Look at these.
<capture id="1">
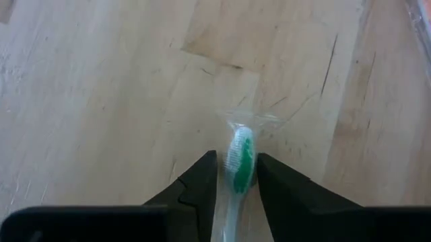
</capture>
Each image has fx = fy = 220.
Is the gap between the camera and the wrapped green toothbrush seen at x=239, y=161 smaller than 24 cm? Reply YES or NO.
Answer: YES
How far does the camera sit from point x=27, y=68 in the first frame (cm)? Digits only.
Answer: 10.8
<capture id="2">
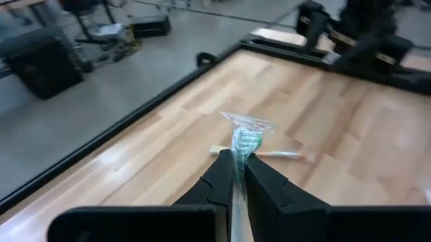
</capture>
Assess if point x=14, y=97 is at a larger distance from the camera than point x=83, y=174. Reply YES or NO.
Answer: YES
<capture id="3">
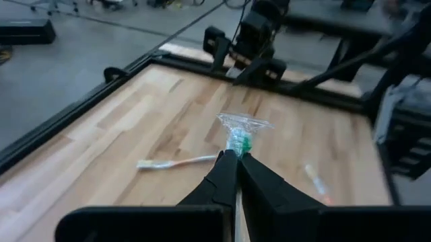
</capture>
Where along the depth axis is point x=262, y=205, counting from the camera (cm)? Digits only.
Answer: 6.6
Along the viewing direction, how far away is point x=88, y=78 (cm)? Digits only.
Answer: 211.4
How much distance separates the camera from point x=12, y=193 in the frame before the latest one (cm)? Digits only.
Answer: 41.1
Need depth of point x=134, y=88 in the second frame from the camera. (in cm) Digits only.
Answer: 220.4
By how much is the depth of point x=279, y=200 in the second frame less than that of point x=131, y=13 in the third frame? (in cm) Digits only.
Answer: 346.1
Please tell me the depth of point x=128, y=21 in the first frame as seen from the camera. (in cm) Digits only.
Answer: 11.3
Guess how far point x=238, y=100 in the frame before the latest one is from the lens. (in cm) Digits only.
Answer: 55.8
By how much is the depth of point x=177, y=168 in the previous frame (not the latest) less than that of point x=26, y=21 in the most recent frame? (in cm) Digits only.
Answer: 206.4
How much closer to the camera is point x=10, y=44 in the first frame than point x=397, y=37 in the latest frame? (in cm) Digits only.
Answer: 39.8
